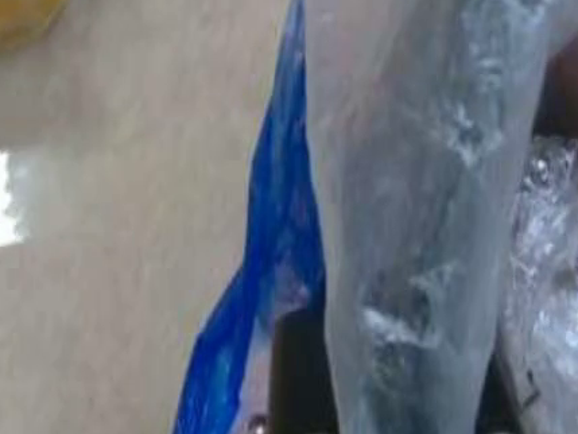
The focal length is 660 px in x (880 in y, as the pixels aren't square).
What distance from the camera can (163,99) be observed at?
17.93 inches

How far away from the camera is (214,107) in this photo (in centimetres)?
46.0

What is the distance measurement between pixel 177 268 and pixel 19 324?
10.5 centimetres

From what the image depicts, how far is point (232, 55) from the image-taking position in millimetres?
466

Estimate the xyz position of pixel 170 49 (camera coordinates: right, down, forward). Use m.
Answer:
(-0.081, -0.085, 0.460)

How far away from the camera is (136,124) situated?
451 mm

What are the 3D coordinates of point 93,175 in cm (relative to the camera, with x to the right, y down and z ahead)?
(-13.0, -2.0, 44.3)

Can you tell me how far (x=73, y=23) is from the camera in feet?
1.478

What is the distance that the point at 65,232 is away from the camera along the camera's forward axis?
436 millimetres

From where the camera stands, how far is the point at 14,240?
1.412 feet

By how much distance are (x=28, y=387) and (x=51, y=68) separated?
0.521 ft

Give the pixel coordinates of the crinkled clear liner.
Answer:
(427, 262)

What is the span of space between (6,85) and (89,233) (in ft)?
0.297

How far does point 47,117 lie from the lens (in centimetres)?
44.2

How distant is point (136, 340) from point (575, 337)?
310 mm
